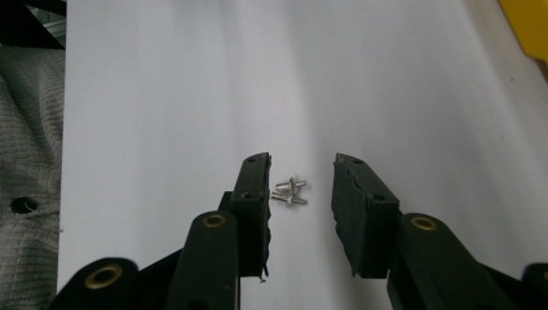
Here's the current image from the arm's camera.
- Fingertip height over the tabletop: 46 mm.
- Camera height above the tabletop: 155 mm.
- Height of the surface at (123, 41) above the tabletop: 0 mm.
